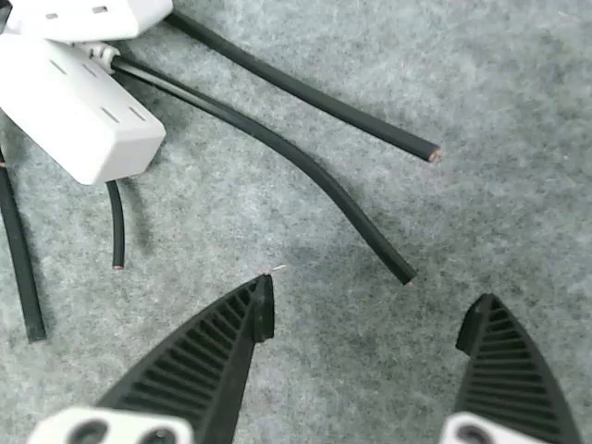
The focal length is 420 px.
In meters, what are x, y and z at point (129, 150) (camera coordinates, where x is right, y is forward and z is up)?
(-0.055, 0.141, 0.023)

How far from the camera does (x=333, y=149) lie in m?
0.15

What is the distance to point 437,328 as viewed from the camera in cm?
14.0

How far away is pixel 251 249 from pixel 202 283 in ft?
0.07

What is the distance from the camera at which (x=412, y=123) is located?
148 millimetres

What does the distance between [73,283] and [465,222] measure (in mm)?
141

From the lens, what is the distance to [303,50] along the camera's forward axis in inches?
6.09

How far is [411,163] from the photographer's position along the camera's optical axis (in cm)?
14.7

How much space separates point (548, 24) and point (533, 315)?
0.10m

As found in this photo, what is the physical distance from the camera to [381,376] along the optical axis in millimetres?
140

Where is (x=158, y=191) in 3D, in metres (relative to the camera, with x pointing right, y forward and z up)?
(-0.050, 0.156, 0.010)

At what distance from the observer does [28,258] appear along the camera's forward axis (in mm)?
157

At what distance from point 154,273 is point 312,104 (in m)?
0.08

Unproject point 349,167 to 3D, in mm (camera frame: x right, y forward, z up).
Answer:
(20, 145, 17)

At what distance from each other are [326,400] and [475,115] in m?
0.11

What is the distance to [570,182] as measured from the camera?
139 mm

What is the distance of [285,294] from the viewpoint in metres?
0.15
